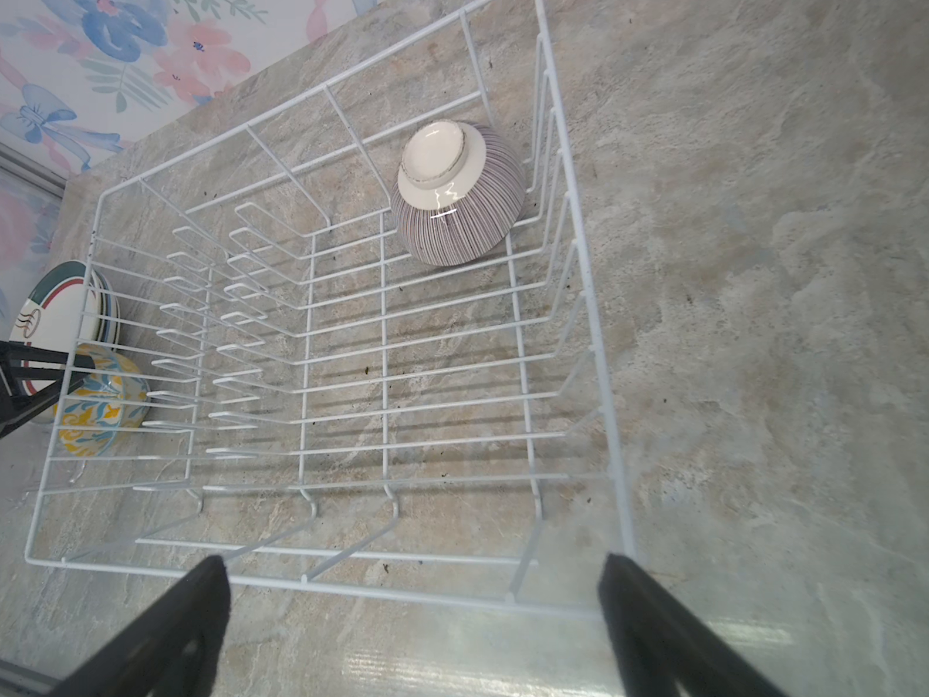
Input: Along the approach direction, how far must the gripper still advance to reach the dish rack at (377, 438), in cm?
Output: 21.2 cm.
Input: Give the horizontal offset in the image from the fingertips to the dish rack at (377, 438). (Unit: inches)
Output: Left: 1.2 in.
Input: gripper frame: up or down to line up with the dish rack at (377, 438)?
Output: Down.
